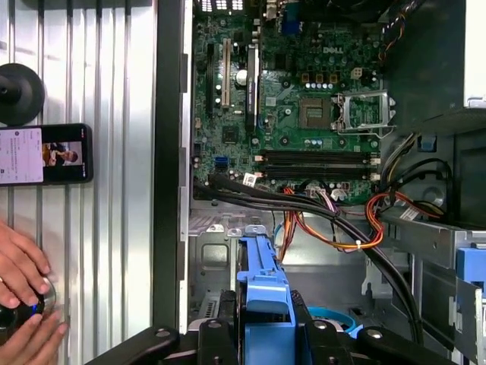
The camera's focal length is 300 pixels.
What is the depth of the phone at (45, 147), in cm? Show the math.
Physical span ≈ 7.8 cm
Edge pixels: (44, 125), (47, 184)
Span in the image = sqrt((47 - 44)^2 + (184 - 125)^2) = 59 px
Distance from the camera = focal length * physical span / span in the image = 300 * 7.8 / 59 = 39.7 cm
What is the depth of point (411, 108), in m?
0.33
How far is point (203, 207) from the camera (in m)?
0.40
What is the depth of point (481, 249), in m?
0.25
